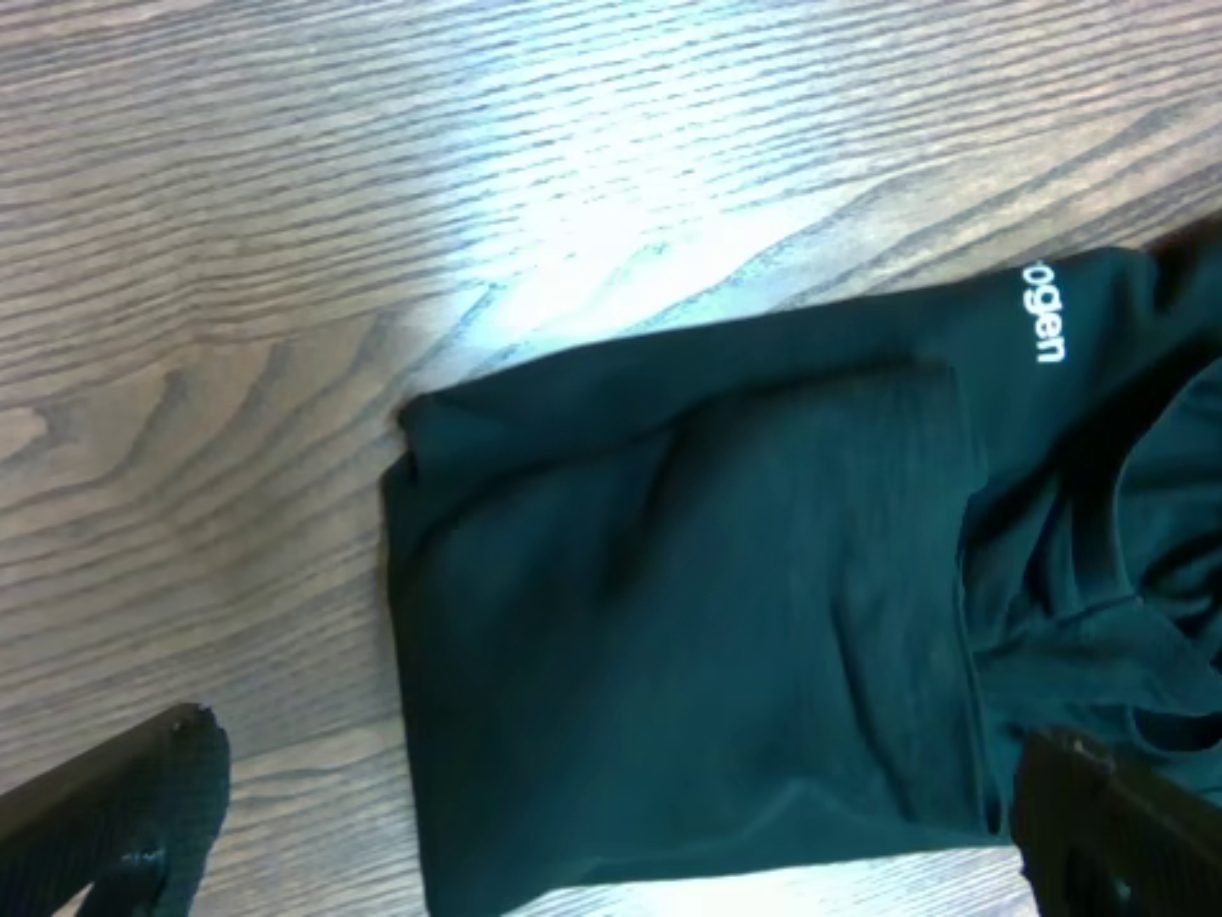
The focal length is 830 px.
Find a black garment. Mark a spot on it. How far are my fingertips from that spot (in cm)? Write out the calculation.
Where the fingertips would meet: pixel (615, 753), depth ≈ 9.5 cm
Black garment: pixel (810, 546), depth ≈ 23.0 cm
Ahead = object depth - fingertip depth = 23.0 - 9.5 = 13.5 cm
Right of the fingertips ≈ 5.3 cm
Down from the fingertips ≈ -1.0 cm
Straight-line distance = √(ahead² + right² + down²) = √(13.5² + 5.3² + (-1.0)²) = 14.5 cm
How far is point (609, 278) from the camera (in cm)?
25.4
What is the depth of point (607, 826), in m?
0.23
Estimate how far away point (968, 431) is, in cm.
22.4
